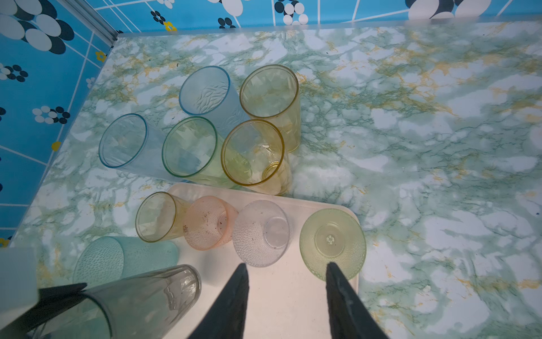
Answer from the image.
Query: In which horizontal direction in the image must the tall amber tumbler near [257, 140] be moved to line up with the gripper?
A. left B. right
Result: B
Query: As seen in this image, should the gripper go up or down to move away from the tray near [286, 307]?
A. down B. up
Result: B
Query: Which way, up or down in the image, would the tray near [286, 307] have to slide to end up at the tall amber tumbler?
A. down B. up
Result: B
